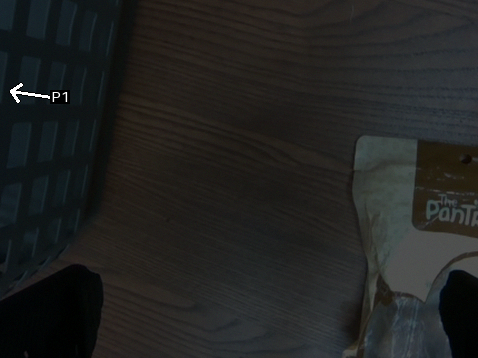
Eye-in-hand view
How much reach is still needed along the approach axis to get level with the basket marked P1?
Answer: 4.3 in
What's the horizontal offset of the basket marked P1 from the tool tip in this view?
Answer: 5.1 in to the left
